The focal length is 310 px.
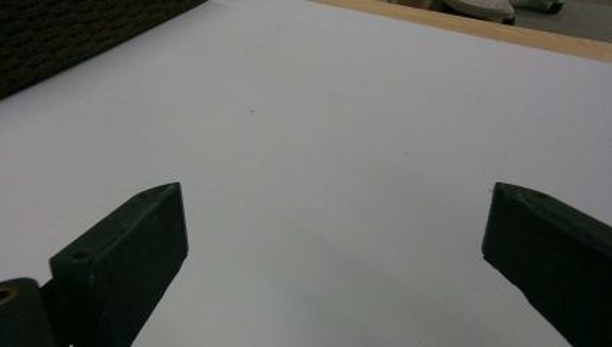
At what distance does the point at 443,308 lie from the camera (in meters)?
0.168

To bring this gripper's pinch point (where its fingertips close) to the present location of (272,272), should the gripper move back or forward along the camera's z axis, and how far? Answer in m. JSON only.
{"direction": "forward", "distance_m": 0.077}

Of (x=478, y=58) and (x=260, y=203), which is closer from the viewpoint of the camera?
(x=260, y=203)

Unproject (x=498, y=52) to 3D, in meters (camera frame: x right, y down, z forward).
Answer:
(0.209, -0.130, 0.337)

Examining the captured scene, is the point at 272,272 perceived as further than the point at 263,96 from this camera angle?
No

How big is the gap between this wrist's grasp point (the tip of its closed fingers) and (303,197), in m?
0.115

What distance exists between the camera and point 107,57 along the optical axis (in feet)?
1.295

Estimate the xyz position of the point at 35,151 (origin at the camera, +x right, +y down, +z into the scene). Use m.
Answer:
(-0.245, -0.020, 0.282)

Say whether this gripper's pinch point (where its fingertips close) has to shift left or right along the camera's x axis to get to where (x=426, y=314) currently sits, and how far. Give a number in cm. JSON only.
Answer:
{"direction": "right", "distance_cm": 5.6}

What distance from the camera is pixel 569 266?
0.071 m

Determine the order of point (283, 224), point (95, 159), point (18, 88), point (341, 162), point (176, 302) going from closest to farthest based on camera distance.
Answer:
point (176, 302) → point (283, 224) → point (341, 162) → point (95, 159) → point (18, 88)

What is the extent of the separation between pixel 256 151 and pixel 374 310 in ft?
0.499

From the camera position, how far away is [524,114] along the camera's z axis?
10.54 inches

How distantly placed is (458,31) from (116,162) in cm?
42.1

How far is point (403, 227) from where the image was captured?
20.3 centimetres

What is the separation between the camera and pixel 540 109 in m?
0.271

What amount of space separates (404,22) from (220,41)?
0.238m

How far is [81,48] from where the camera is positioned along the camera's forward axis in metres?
0.379

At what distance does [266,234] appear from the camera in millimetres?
207

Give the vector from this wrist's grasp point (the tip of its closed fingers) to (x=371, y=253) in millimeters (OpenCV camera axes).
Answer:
(32, 43, 80)

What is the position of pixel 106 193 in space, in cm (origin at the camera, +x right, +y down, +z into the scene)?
(-15.5, 1.5, 24.2)

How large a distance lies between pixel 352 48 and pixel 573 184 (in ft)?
0.819

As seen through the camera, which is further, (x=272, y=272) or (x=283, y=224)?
(x=283, y=224)

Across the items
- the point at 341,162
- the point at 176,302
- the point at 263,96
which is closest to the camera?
the point at 176,302

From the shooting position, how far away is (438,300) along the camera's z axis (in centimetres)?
17.1

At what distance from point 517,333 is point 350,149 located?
0.157m

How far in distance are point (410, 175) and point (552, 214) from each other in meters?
0.158
